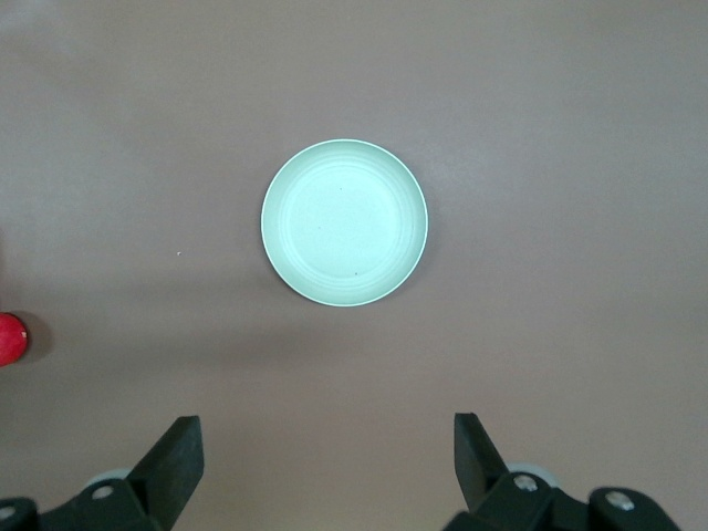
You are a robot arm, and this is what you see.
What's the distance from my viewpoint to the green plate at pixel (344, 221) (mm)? 598 mm.
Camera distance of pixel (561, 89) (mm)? 586 mm or so.
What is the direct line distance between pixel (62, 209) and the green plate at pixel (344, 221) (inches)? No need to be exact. About 16 in.
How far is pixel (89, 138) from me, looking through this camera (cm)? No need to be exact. 58 cm or so.
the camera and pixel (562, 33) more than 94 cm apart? Nope.
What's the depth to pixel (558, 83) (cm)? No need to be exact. About 58 cm from the camera.
